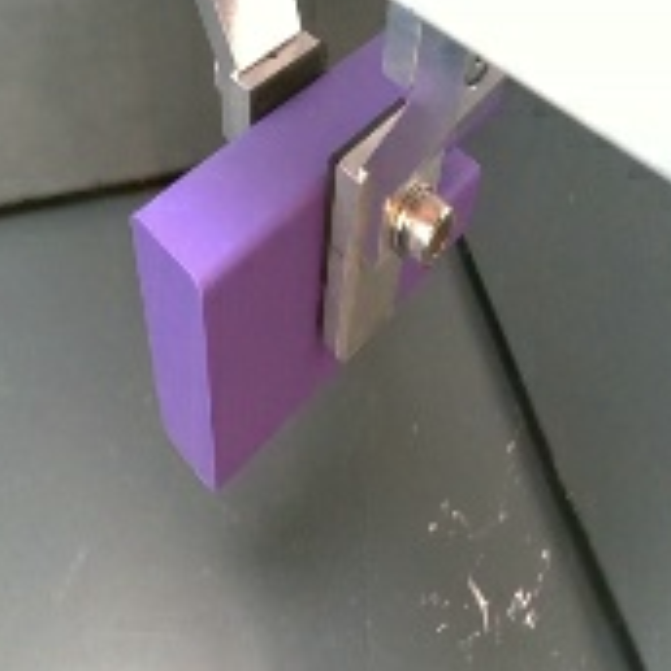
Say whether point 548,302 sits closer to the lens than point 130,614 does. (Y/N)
N
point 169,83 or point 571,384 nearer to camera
Point 571,384
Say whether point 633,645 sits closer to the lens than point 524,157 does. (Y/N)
Y
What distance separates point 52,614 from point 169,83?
Approx. 7.0 inches
